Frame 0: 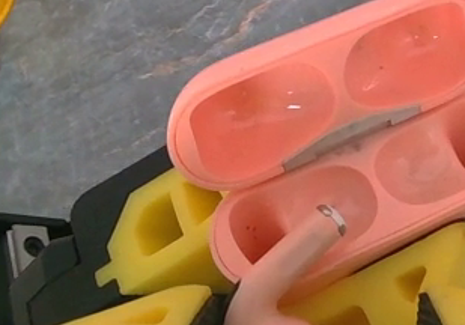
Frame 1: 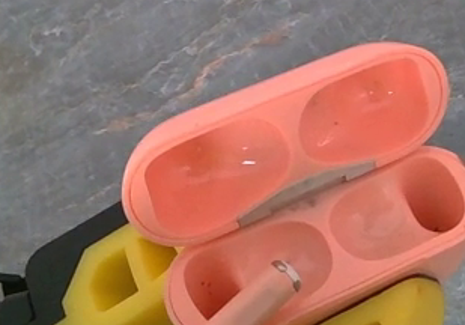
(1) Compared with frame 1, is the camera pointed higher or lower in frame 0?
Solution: lower
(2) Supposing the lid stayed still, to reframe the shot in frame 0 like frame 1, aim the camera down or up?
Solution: up
